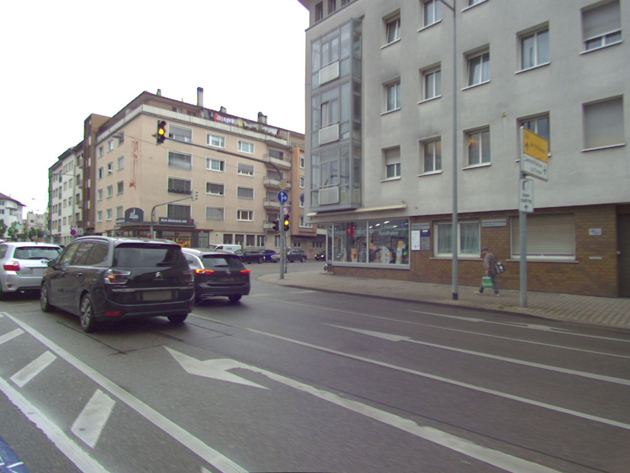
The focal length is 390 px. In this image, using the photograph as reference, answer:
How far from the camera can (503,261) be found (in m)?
12.8

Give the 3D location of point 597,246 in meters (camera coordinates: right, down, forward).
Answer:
(8.53, 0.28, 12.37)

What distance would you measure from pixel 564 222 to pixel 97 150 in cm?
5489

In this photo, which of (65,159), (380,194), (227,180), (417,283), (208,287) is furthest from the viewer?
(65,159)

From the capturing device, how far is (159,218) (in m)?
41.1

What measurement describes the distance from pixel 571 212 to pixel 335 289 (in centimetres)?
806

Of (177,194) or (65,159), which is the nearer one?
(177,194)

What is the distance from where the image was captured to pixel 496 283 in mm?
12637

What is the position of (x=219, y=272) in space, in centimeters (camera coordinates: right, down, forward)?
(-230, 84, 929)

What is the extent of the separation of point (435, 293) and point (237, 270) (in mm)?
7055

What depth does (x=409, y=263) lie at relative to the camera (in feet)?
58.0

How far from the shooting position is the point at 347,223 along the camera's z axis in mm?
20255

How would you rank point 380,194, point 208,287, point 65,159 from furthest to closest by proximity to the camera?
point 65,159 → point 380,194 → point 208,287

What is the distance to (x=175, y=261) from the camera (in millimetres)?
6837

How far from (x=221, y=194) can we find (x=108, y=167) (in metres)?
15.3

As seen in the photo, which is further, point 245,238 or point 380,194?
point 245,238

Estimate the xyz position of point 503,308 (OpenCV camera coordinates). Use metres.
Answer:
(4.90, 1.84, 10.56)

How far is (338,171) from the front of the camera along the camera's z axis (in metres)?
18.8

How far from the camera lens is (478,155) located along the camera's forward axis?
15.1 metres

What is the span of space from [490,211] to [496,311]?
5136 mm

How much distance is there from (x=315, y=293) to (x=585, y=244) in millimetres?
8657

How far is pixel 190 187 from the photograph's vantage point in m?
43.8

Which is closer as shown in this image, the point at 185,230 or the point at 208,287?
the point at 208,287
